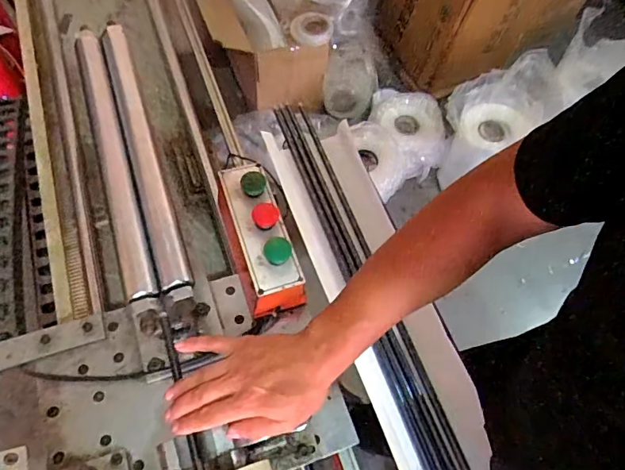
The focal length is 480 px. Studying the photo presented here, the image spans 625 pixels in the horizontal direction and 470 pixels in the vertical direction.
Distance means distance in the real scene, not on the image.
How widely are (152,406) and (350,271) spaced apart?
369 millimetres

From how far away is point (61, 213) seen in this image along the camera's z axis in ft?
3.074

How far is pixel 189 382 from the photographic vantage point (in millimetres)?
517

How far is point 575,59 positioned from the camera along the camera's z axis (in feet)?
5.708

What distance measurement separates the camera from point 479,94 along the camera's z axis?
64.65 inches

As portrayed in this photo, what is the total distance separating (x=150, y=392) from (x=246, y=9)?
1623 mm

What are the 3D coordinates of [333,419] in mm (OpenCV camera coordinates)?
(30, 263, 681)

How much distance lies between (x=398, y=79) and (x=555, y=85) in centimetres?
67.0

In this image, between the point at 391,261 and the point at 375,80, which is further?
the point at 375,80

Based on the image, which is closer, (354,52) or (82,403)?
(82,403)

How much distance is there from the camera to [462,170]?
5.645ft

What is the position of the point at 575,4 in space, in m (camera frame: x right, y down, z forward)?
(1.319, -1.156, 2.397)

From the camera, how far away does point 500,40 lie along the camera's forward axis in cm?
212.0

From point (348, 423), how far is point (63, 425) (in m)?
0.395

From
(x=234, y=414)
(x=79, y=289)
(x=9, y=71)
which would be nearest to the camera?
(x=234, y=414)

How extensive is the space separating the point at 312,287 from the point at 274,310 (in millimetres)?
70

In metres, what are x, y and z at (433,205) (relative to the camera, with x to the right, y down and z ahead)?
(0.124, -0.030, 0.489)

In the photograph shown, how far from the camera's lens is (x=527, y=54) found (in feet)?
5.835

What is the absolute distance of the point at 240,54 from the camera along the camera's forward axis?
5.694ft

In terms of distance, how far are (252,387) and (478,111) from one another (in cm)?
145.3

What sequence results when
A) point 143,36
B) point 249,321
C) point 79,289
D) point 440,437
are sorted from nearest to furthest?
point 440,437 < point 249,321 < point 79,289 < point 143,36

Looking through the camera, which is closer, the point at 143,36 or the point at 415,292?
the point at 415,292

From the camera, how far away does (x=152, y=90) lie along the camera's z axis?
41.86 inches
